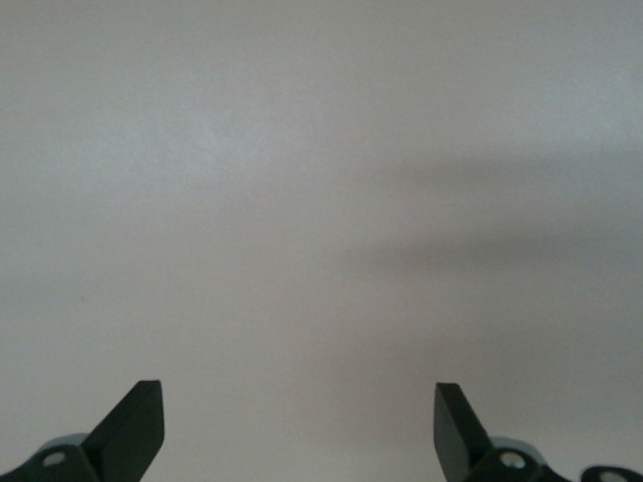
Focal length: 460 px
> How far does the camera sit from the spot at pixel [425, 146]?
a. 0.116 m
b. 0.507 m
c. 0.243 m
b. 0.507 m
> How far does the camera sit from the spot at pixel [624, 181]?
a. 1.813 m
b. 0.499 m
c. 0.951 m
b. 0.499 m
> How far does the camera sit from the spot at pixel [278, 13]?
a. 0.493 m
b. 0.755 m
a. 0.493 m
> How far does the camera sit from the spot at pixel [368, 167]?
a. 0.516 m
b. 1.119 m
a. 0.516 m
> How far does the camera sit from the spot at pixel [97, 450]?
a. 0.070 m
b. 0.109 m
b. 0.109 m
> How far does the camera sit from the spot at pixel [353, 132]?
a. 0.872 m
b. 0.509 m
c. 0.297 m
b. 0.509 m
